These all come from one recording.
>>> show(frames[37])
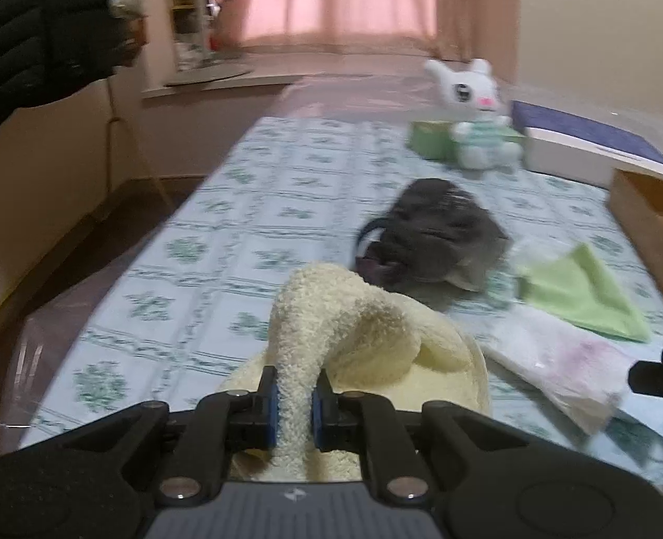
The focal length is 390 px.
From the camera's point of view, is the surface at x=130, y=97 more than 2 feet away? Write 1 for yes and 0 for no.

1

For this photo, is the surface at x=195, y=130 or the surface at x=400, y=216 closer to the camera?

the surface at x=400, y=216

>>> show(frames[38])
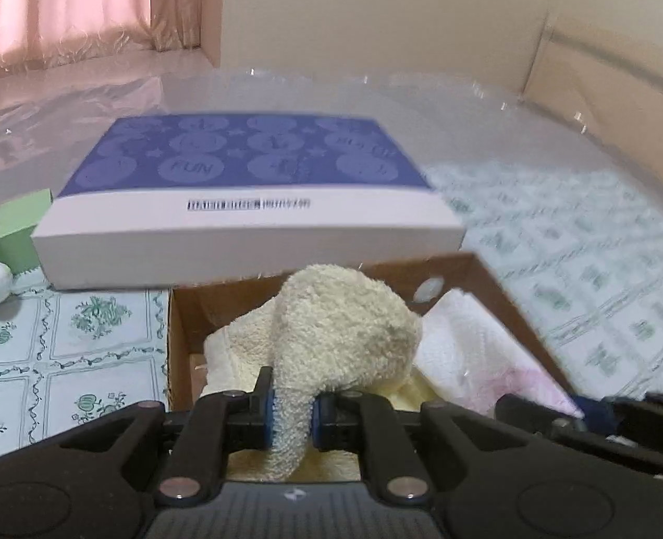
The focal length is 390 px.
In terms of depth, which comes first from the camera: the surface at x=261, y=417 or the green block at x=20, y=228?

the surface at x=261, y=417

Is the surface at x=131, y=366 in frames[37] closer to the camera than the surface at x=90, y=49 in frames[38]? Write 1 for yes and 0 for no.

1

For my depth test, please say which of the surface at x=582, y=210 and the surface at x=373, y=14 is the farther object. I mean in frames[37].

the surface at x=373, y=14

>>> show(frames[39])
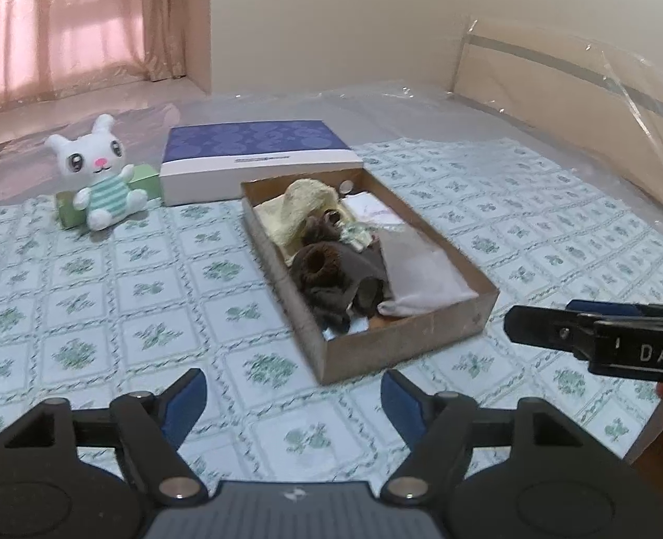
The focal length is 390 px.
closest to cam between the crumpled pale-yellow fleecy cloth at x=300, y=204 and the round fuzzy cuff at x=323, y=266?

the round fuzzy cuff

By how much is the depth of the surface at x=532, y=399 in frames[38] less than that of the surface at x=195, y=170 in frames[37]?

4.6 feet

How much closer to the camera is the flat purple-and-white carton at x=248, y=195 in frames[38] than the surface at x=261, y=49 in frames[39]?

3.3 feet

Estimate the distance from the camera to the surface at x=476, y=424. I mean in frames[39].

about 0.3 feet

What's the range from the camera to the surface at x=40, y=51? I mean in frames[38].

about 3.8 feet

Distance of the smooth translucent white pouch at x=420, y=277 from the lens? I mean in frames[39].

about 1.4 feet

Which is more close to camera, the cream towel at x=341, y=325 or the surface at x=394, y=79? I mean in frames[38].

the cream towel at x=341, y=325

